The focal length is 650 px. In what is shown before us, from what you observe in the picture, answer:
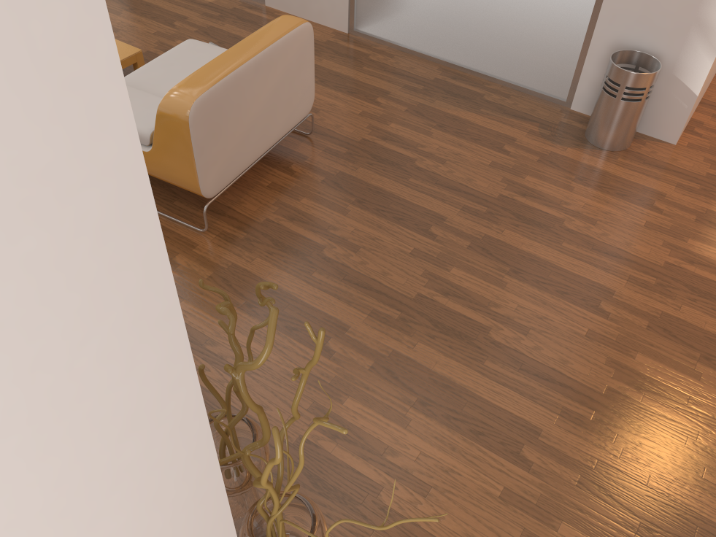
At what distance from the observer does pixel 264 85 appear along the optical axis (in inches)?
111

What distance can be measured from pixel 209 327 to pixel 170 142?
75 cm

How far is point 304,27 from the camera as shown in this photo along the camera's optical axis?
115 inches

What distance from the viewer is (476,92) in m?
3.81

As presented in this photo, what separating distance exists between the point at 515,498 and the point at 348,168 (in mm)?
1804

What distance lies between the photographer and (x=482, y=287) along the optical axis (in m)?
2.70

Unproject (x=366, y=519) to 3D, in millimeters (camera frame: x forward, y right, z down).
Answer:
(1990, 25, 773)

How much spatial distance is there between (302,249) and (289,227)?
0.53ft

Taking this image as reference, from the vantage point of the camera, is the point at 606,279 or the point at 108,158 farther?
the point at 606,279

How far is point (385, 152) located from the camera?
132 inches

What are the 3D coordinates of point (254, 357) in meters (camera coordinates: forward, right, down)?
(2.41, -0.39, 0.33)

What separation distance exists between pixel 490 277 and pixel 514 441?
773 millimetres

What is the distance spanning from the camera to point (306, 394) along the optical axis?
7.55ft

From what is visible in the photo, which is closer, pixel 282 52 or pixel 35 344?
pixel 35 344

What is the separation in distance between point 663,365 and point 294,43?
2043mm

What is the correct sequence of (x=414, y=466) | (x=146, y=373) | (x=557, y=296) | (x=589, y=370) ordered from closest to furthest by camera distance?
(x=146, y=373) < (x=414, y=466) < (x=589, y=370) < (x=557, y=296)

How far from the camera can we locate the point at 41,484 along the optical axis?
2.00 feet

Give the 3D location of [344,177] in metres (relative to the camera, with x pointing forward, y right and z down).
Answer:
(3.19, -0.07, -0.45)

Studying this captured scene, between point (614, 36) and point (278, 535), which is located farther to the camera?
point (614, 36)

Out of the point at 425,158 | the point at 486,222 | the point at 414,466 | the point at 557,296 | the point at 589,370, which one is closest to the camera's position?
the point at 414,466

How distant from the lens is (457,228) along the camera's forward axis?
2.95 metres

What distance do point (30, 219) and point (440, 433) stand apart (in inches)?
75.0

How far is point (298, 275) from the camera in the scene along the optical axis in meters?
2.71
